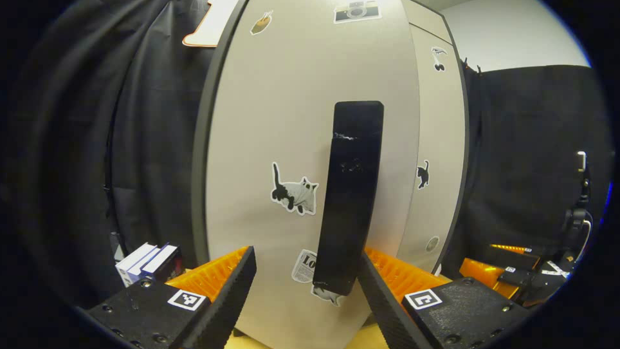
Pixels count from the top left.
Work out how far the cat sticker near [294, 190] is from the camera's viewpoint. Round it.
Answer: 18cm
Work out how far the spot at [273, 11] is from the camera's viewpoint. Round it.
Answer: 18cm
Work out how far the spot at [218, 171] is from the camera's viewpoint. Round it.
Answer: 23cm
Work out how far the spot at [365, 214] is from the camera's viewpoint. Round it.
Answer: 12cm
